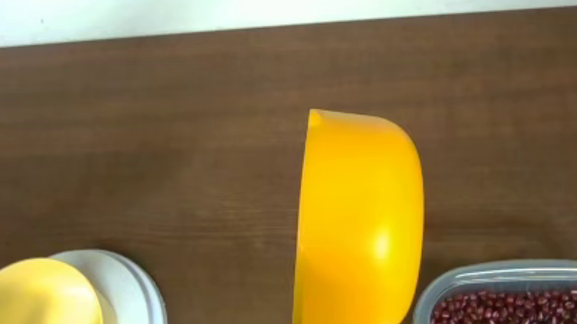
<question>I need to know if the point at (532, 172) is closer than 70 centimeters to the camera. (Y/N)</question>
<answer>Y</answer>
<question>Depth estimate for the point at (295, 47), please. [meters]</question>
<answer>0.518</answer>
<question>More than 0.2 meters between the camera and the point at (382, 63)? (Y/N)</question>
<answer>Y</answer>
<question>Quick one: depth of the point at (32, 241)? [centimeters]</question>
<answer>45.9</answer>
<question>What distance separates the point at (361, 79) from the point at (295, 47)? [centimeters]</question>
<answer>8.3</answer>
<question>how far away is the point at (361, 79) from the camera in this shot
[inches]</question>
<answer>19.2</answer>
